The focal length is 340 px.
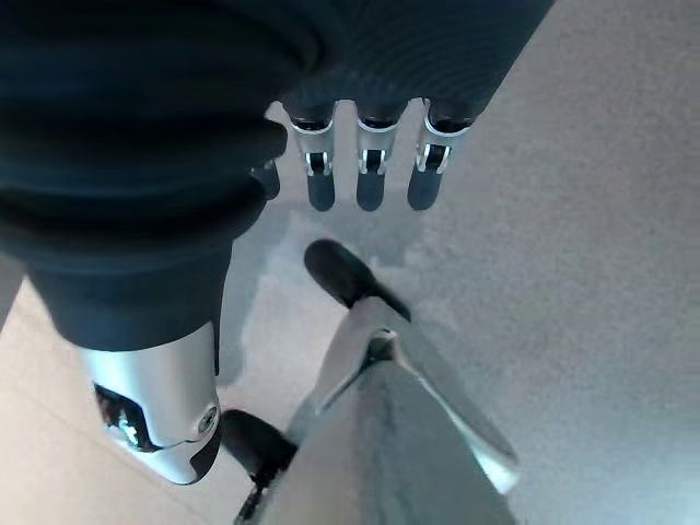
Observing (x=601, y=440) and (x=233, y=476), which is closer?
(x=601, y=440)

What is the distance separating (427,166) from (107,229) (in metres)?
0.138

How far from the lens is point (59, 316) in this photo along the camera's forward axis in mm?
75

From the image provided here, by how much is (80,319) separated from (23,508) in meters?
0.947

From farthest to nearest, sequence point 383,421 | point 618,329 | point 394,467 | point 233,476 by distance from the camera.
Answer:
1. point 233,476
2. point 618,329
3. point 383,421
4. point 394,467

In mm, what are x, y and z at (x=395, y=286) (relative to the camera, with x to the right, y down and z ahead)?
(95, 12, 518)

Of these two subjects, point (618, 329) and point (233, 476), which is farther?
point (233, 476)

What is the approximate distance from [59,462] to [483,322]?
0.804 meters

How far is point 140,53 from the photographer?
0.048 m

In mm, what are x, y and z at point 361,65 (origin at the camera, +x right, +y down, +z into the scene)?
(7, -48, 78)

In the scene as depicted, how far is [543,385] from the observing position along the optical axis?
0.500 metres

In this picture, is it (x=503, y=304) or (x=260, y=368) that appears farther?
(x=260, y=368)

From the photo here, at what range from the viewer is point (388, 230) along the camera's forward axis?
0.512m

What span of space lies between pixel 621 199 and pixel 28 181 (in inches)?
23.55

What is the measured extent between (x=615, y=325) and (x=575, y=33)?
392 mm

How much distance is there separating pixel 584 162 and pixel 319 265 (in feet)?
1.255

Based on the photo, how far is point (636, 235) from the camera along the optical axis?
1.510ft

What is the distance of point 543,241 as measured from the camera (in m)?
0.478

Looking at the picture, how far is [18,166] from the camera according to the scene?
52mm

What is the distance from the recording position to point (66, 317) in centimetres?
7.4

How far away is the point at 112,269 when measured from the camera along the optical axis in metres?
0.064

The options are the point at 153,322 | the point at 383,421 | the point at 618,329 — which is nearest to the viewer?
the point at 153,322

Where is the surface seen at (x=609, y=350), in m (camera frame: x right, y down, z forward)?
(0.387, 0.101, 0.481)
